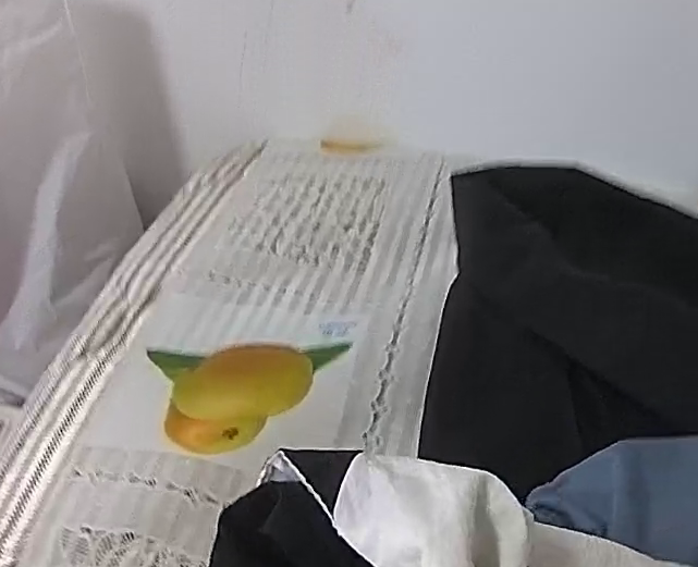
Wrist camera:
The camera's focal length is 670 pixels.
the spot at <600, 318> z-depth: 25.8 centimetres
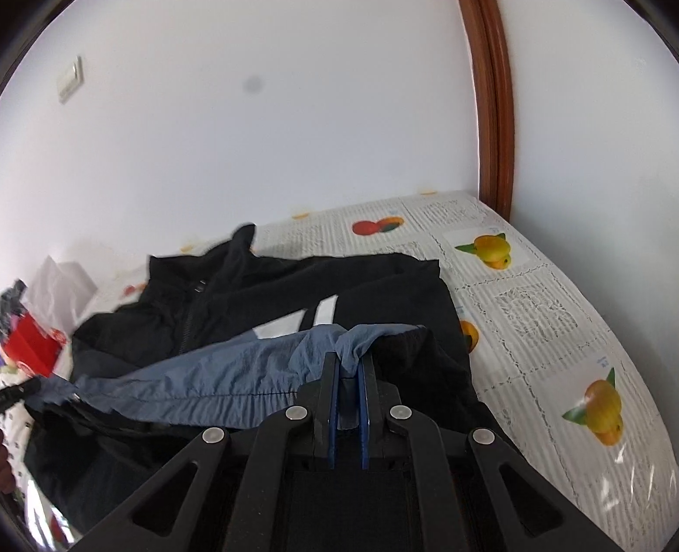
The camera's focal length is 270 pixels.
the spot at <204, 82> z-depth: 33.3 centimetres
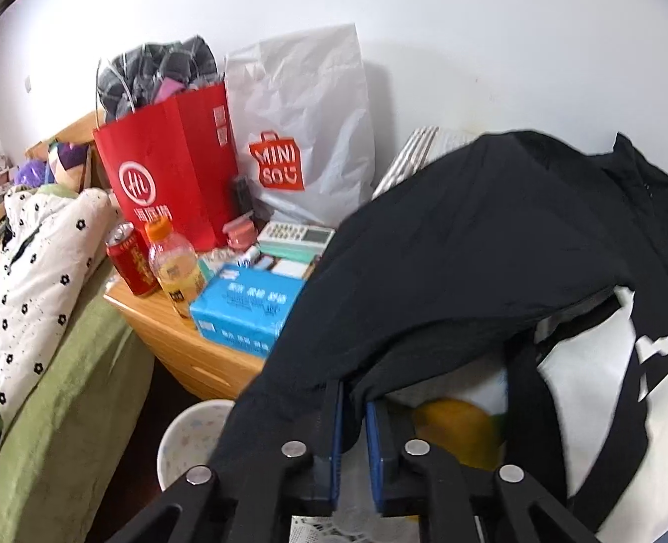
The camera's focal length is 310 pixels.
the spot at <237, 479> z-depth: 6.2 centimetres
